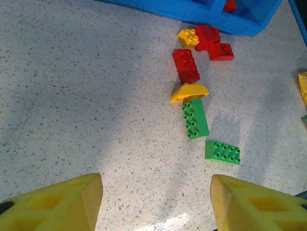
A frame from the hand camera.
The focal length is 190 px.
- the long green brick seen at 195,118 left-right offset from the jaws: right 6 centimeters
- side shift to align with the small yellow brick seen at 188,37: right 6 centimeters
- the small yellow brick seen at 188,37 vert. offset from the gripper axis, wrist cam: up 4 centimeters
- the long red brick seen at 186,65 lateral side vs the fingertips: right
